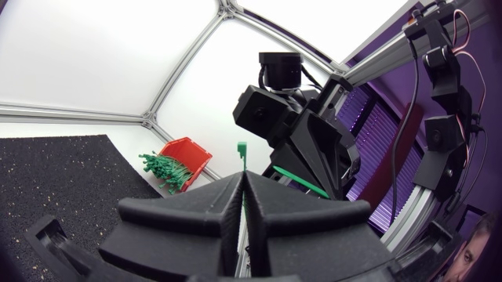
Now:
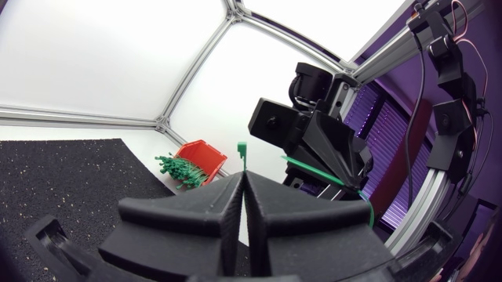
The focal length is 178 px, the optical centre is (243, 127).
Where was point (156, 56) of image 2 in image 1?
[144, 51]
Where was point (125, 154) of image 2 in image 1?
[109, 151]
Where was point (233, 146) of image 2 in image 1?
[219, 144]
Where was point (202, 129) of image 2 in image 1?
[188, 126]
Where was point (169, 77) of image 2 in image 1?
[156, 73]
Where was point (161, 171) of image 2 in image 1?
[145, 169]
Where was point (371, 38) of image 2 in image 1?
[364, 41]
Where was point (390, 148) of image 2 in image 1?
[379, 150]
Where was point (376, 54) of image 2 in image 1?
[368, 57]
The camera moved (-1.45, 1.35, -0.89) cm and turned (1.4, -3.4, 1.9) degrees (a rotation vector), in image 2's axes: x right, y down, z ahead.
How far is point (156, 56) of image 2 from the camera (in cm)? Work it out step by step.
In image 1: (144, 51)
Lens distortion: too large to triangulate
Estimated depth ≈ 62.9 cm
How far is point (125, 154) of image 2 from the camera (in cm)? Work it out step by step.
In image 1: (109, 151)
Lens distortion: too large to triangulate
Estimated depth ≈ 47.5 cm
